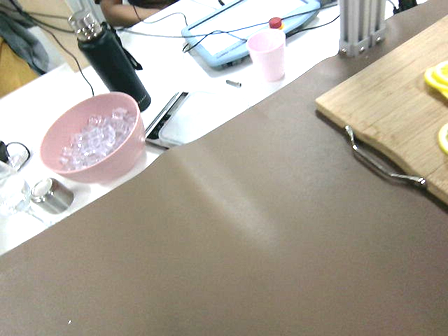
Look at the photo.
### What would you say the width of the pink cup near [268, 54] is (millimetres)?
62 millimeters or so.

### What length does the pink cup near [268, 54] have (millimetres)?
It comes to about 98 millimeters.

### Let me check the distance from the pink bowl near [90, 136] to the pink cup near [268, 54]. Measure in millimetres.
343 millimeters

